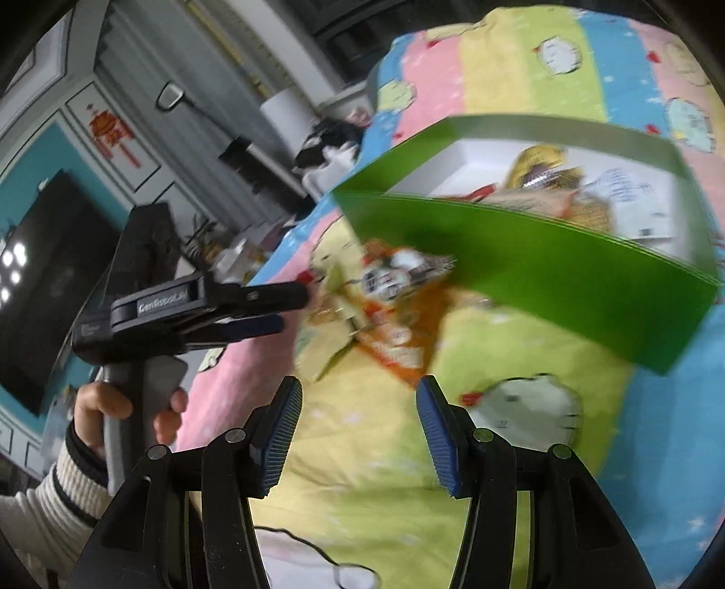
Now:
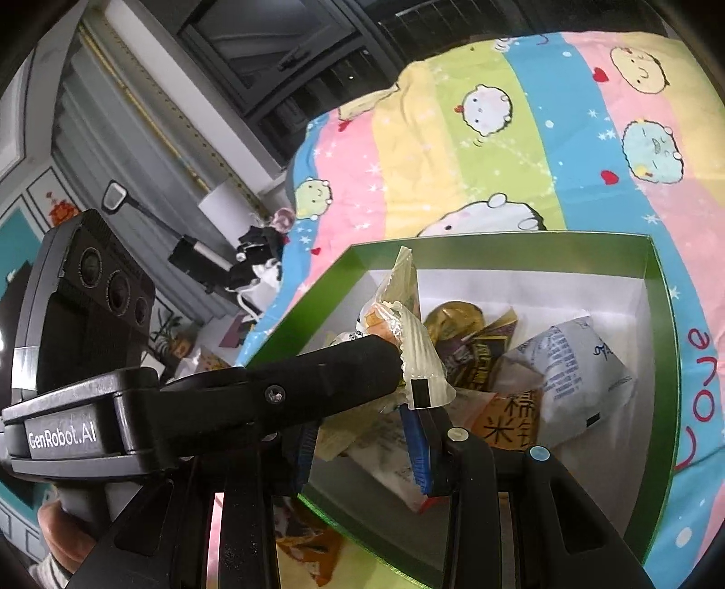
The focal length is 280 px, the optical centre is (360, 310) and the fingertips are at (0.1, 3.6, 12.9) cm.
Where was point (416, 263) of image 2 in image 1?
[501, 135]
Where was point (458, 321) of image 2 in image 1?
[546, 157]
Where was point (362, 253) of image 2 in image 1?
[456, 124]
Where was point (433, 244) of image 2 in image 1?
[519, 121]
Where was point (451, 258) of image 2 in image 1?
[530, 133]
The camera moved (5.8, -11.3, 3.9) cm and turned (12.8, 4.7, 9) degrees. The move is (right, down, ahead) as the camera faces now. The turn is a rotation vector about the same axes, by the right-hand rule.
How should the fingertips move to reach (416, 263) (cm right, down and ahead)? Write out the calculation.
In image 1: (501, 135)
Lens distortion: too large to triangulate
Depth ~ 24.7 cm
Right of the camera ~ 5.1 cm
Down from the camera ~ -4.2 cm
From the fingertips = (right, down, depth) - fingertips = (5.1, -4.2, 24.7) - (0.1, 3.6, 12.9) = (5.0, -7.8, 11.8) cm
Is that point where the fingertips would close? no
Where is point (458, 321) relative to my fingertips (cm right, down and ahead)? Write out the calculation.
In image 1: (546, 157)
Lens distortion: too large to triangulate
Depth ~ 16.8 cm
Right of the camera ~ 6.2 cm
Down from the camera ~ 0.7 cm
From the fingertips = (right, down, depth) - fingertips = (6.2, 0.7, 16.8) - (0.1, 3.6, 12.9) = (6.1, -2.9, 3.9) cm
Is that point where the fingertips would close? no
